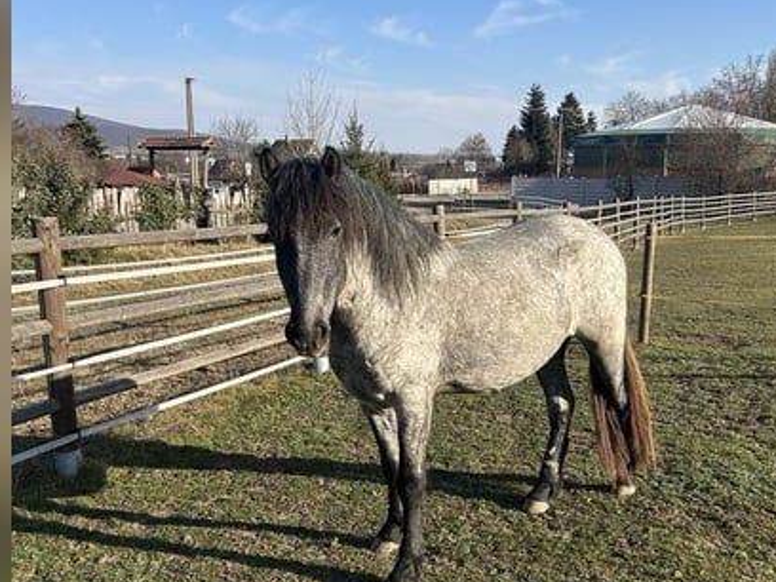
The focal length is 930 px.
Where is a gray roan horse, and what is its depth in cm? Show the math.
Pixel: (449, 326)
Endpoints: (267, 215), (655, 451)
Size in the image = sqrt((655 - 267)^2 + (451 - 215)^2) = 454 px
Actual size ≈ 177.3 cm
Depth = focal length * actual size / size in the image = 930 * 177.3 / 454 = 363.2 cm
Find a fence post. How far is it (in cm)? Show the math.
Pixel: (56, 343)
Endpoints: (46, 217), (69, 476)
Size in the image = sqrt((69 - 46)^2 + (476 - 217)^2) = 260 px
Actual size ≈ 129.9 cm
Depth = focal length * actual size / size in the image = 930 * 129.9 / 260 = 464.6 cm
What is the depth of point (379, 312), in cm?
340.0
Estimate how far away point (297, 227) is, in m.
3.028
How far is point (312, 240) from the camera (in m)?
3.044
